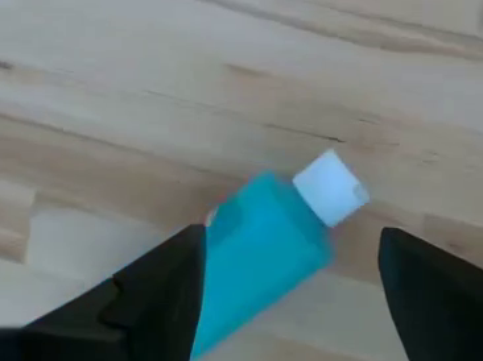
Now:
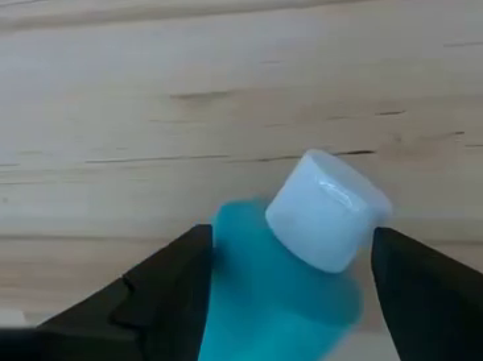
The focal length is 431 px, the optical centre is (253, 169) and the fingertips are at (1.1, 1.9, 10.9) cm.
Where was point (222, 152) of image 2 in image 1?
[248, 114]
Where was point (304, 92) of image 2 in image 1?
[314, 90]
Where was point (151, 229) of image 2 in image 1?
[185, 156]
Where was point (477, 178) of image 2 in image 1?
[400, 176]
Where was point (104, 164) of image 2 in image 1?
[158, 96]
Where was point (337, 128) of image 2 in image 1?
[327, 120]
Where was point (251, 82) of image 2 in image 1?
[282, 72]
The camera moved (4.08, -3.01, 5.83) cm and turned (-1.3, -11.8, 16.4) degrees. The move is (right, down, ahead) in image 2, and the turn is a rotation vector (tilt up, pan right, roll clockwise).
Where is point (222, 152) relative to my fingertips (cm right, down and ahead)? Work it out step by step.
In image 1: (248, 114)
Lens distortion: small
Corrected for the turn = (248, 114) rotated by (1.3, 11.8, -16.4) degrees = (320, 94)
Disparity in x = 320 - 222 = 98 px
Pixels from centre = 320 - 253 = 67 px
Depth = (focal length × move right - pixels from centre × move ahead) / disparity = (431 × 4.08 - 67 × 5.83) / 98 = (1758.48 - 390.61) / 98 = 1367.87 / 98 = 14.0 cm
Right of the camera = (x - centre x) × depth / focal length = (222 - 253) × 14.0 / 431 = -1.0 cm
Down from the camera = (y - centre y) × depth / focal length = (152 - 169) × 14.0 / 431 = -0.6 cm
Offset = (right, down, depth) - fingertips = (-1.0, -0.6, 14.0) - (1.1, 1.9, 10.9) = (-2.1, -2.5, 3.1) cm
If I closed now, would that point be between the fingertips? no
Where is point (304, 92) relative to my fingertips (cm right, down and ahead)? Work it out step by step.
In image 1: (314, 90)
Lens distortion: small
Corrected for the turn = (314, 90) rotated by (1.3, 11.8, -16.4) degrees = (380, 48)
Disparity in x = 380 - 304 = 76 px
Pixels from centre = 380 - 253 = 127 px
Depth = (focal length × move right - pixels from centre × move ahead) / disparity = (431 × 4.08 - 127 × 5.83) / 76 = (1758.48 - 740.41) / 76 = 1018.07 / 76 = 13.4 cm
Right of the camera = (x - centre x) × depth / focal length = (304 - 253) × 13.4 / 431 = 1.6 cm
Down from the camera = (y - centre y) × depth / focal length = (92 - 169) × 13.4 / 431 = -2.4 cm
Offset = (right, down, depth) - fingertips = (1.6, -2.4, 13.4) - (1.1, 1.9, 10.9) = (0.5, -4.3, 2.5) cm
If I closed now, would that point be between the fingertips? no
